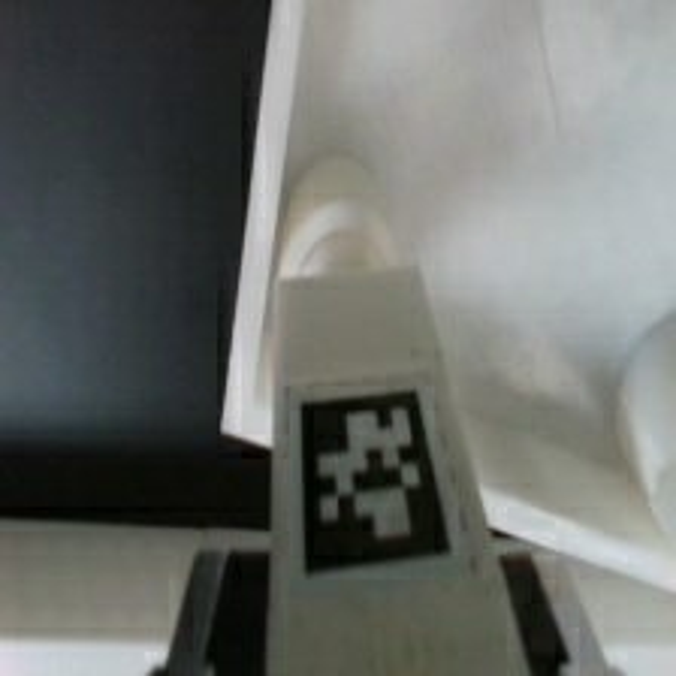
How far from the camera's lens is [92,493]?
6.18 inches

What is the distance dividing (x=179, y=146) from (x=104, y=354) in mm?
45

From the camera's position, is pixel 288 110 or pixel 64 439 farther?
pixel 64 439

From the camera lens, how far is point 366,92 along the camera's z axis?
129mm

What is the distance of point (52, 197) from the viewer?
133 millimetres

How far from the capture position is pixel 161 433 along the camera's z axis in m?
0.15

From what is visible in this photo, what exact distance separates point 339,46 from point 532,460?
94mm

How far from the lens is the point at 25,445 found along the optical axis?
0.495ft

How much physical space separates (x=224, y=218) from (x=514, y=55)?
8.5cm

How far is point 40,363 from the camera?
0.14m

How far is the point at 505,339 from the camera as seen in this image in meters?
0.15

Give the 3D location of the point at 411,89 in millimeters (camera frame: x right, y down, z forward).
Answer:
(19, -37, 130)

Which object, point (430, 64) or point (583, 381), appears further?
point (583, 381)

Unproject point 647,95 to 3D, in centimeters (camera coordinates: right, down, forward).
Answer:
(8.6, -3.8, 13.5)

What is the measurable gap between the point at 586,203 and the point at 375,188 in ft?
0.21

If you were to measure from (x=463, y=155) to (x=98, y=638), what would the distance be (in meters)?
0.13

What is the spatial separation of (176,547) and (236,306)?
5.1 cm

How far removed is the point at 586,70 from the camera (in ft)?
0.43

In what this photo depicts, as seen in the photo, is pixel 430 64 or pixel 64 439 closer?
pixel 430 64

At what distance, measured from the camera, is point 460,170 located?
136mm

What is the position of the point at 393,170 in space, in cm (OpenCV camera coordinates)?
(1.4, -2.6, 13.5)
